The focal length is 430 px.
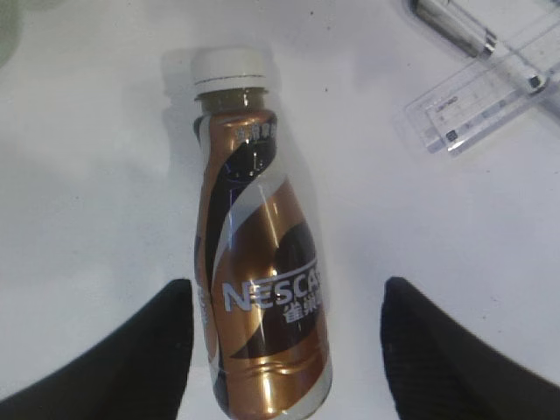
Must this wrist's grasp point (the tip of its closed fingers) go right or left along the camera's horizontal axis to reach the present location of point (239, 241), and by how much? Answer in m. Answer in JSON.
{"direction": "left", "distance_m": 0.019}

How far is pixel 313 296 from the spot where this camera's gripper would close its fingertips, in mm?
72

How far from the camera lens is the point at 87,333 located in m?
0.230

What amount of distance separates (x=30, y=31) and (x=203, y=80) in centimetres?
9.4

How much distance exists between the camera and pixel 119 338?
87mm

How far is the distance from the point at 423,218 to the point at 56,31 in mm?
207

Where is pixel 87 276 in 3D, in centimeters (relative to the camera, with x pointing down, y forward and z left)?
(4.2, 22.5, 10.0)

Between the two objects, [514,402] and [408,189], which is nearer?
[514,402]

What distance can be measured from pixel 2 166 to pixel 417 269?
22.2 cm

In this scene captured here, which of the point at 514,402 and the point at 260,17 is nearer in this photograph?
the point at 514,402

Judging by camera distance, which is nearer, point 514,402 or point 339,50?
point 514,402

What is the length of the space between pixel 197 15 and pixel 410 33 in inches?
4.23

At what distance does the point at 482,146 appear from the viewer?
0.233 meters

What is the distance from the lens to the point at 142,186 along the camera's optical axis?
0.723 feet

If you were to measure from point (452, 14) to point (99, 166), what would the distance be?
0.624ft

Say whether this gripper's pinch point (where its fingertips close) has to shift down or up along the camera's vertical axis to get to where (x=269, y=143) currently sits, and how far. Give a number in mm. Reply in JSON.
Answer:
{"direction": "up", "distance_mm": 54}

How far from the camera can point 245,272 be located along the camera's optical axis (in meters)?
0.176

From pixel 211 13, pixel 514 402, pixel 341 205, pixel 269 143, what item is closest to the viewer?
pixel 514 402

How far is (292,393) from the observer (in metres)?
0.184

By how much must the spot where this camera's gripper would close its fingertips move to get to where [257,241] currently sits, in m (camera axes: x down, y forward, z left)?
(-0.013, 0.056, 0.012)

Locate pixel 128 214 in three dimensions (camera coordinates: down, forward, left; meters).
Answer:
(0.010, 0.222, 0.078)

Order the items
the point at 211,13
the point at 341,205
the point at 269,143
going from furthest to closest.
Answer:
the point at 341,205, the point at 211,13, the point at 269,143

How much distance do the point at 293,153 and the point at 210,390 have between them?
0.140 metres

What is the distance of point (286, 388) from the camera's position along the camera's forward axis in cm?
18.3

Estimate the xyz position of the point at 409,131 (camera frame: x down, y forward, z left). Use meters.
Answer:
(-0.034, 0.229, -0.068)

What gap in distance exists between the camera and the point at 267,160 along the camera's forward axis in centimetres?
18.2

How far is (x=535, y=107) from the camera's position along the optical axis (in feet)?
0.757
